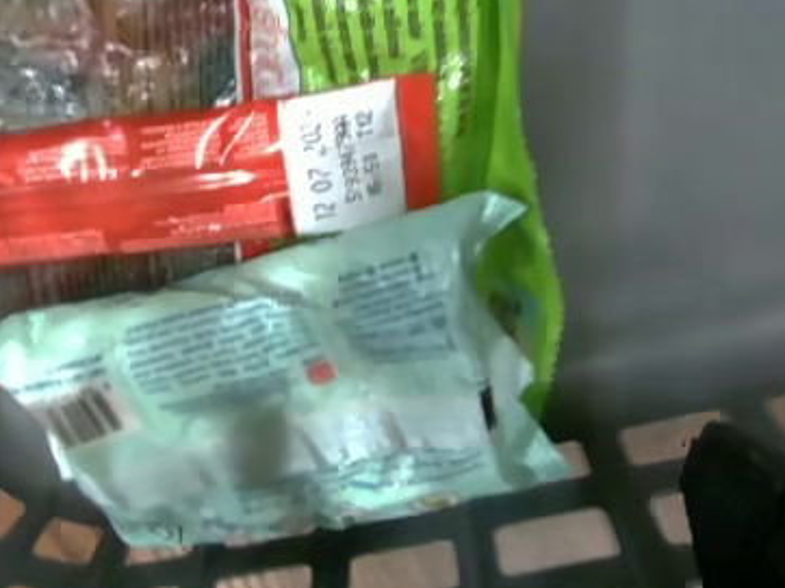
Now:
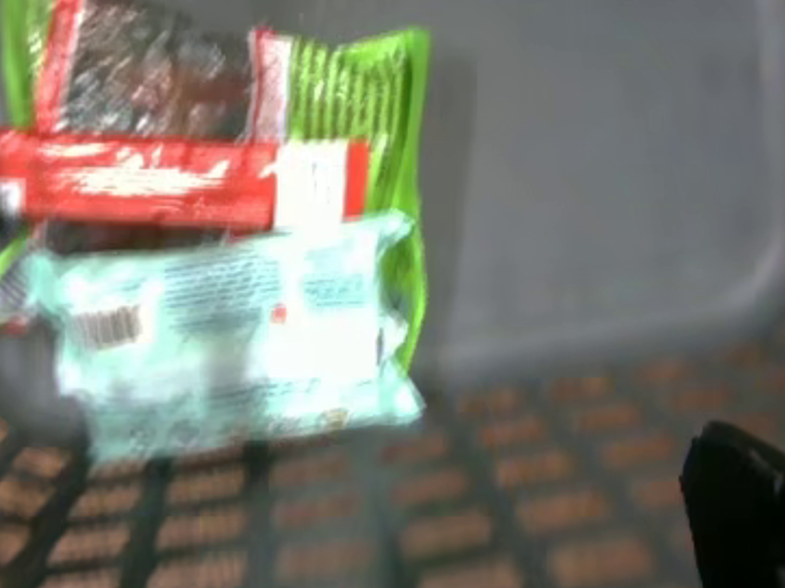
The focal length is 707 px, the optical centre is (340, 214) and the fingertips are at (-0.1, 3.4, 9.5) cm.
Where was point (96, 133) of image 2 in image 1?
out of view
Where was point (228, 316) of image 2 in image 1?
[240, 385]
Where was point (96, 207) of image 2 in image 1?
[17, 246]
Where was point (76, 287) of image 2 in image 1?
[19, 365]
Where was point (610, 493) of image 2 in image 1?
out of view
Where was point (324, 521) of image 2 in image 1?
out of view
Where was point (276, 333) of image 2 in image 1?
[321, 399]
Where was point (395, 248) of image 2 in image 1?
[503, 234]
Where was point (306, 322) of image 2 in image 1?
[364, 381]
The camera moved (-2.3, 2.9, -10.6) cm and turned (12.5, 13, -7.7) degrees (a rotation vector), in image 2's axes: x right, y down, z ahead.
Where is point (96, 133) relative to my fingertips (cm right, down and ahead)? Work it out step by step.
Match in image 1: out of view, so can't triangulate
Depth by eye ≈ 24.2 cm
Right of the camera = (x - centre x) · depth / focal length = (96 - 340) · 24.2 / 707 = -8.4 cm
Down from the camera = (y - centre y) · depth / focal length = (133 - 214) · 24.2 / 707 = -2.8 cm
Offset = (right, down, depth) - fingertips = (-8.4, -2.8, 24.2) - (-0.1, 3.4, 9.5) = (-8.3, -6.2, 14.7) cm
Between the fingers? no
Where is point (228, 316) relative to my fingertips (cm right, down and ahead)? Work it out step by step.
Match in image 1: (240, 385)
Lens distortion: small
With the camera's turn undone = (240, 385) rotated by (-12.5, -13, 7.7) degrees = (14, 549)
Shift in y = 549 - 316 = 233 px
Pixels from centre = 549 - 214 = 335 px
Depth = (focal length · move down - pixels from centre · move ahead) / shift = (707 · 2.9 - 335 · (-10.6)) / 233 = (2050.3 - (-3551)) / 233 = 5601.3 / 233 = 24.0 cm
Right of the camera = (x - centre x) · depth / focal length = (228 - 340) · 24.0 / 707 = -3.8 cm
Down from the camera = (y - centre y) · depth / focal length = (316 - 214) · 24.0 / 707 = 3.5 cm
Offset = (right, down, depth) - fingertips = (-3.8, 3.5, 24.0) - (-0.1, 3.4, 9.5) = (-3.7, 0.1, 14.5) cm
Between the fingers? no
